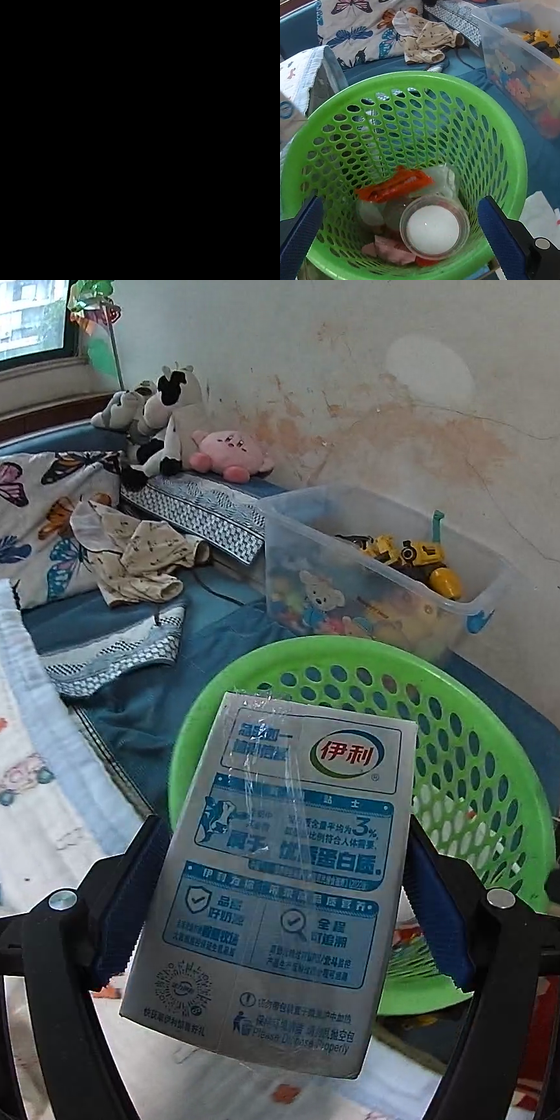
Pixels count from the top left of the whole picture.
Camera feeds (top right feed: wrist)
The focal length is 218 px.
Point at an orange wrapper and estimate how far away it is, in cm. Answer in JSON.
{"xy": [395, 185], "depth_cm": 33.7}
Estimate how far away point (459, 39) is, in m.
0.879
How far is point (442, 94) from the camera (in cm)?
30.2
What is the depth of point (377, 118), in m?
0.339
